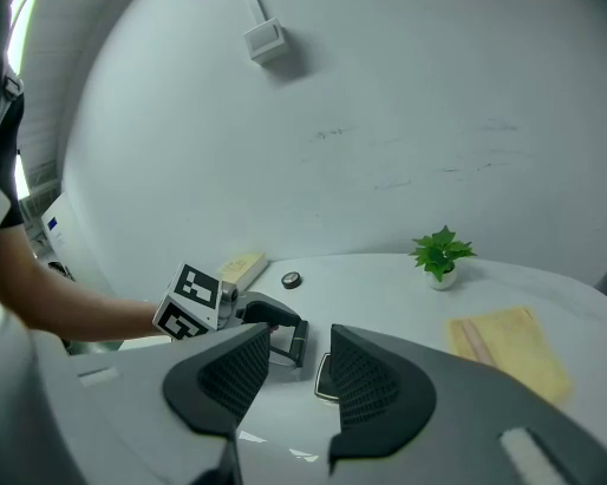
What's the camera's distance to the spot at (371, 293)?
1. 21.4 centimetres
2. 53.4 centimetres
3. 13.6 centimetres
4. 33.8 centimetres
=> 4.
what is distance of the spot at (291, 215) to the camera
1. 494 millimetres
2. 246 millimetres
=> 1.
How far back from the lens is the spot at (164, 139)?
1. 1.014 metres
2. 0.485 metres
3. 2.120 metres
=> 2.
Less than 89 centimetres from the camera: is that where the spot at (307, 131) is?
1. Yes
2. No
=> 1.
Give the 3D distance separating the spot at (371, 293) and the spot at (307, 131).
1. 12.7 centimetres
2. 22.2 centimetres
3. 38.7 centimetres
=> 3.
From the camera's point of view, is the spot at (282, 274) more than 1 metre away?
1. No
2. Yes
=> 1.
